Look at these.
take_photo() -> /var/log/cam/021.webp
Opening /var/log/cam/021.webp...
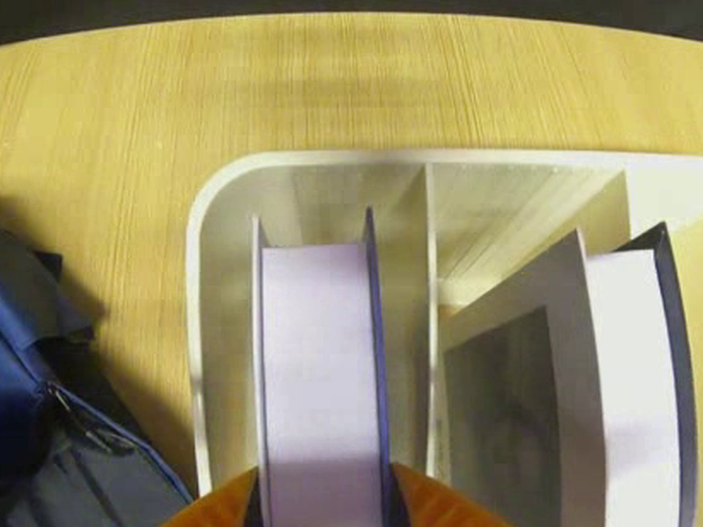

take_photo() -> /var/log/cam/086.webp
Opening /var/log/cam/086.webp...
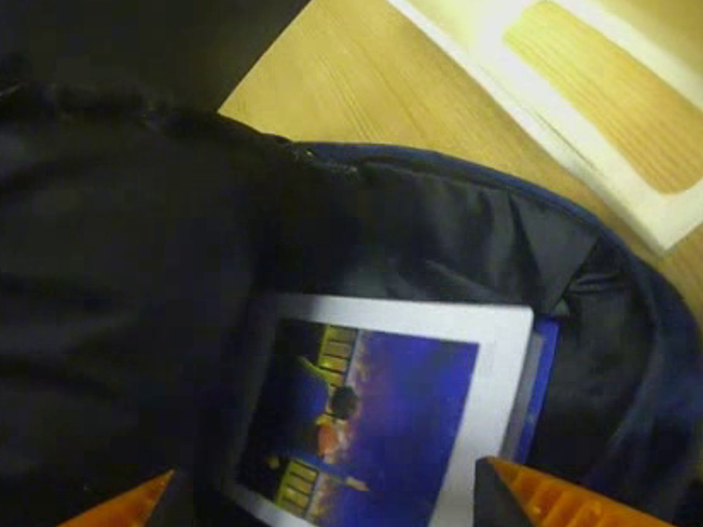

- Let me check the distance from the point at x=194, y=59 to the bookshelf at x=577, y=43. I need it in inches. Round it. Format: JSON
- {"answer_in": 14}
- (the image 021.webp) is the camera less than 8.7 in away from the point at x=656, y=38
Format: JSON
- {"answer": false}
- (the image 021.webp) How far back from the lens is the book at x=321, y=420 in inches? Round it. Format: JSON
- {"answer_in": 6}
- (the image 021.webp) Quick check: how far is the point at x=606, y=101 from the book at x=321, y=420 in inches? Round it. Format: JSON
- {"answer_in": 16}
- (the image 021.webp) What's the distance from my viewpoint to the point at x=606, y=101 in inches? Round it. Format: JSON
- {"answer_in": 16}
